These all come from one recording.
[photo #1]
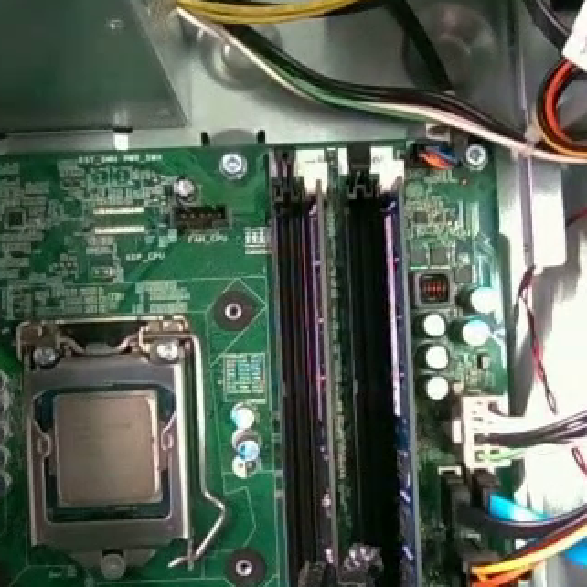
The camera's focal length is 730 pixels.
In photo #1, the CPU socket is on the left.
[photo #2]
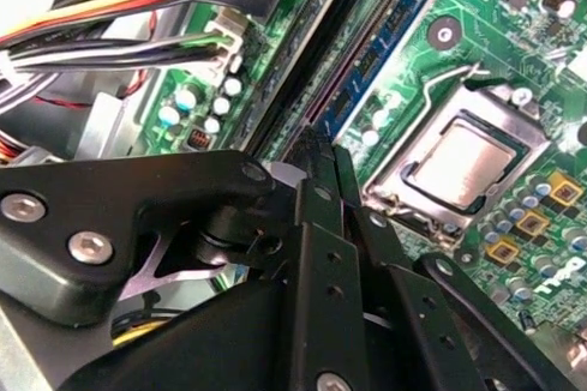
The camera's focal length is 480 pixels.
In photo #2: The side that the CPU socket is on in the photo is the right.
